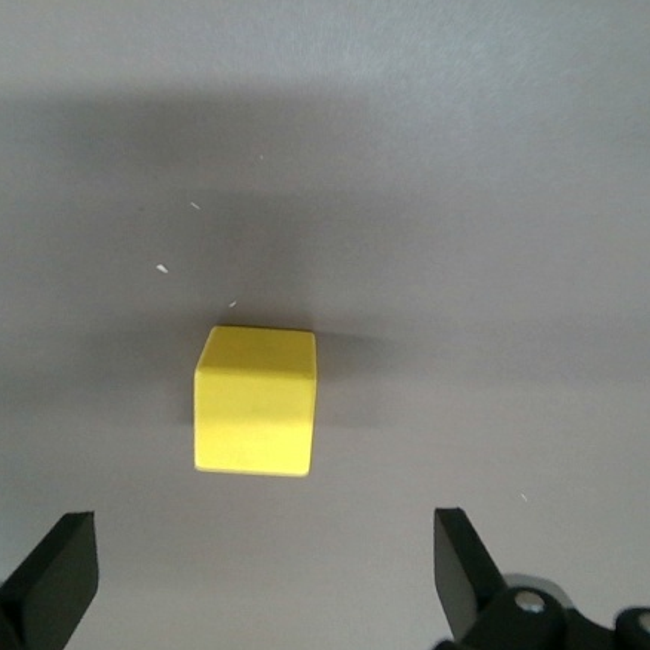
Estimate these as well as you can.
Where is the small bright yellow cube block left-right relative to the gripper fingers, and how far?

Measured left/right from the fingertips, the small bright yellow cube block sits 0.8 centimetres to the left.

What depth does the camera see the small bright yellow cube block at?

The camera is separated from the small bright yellow cube block by 23.0 centimetres.

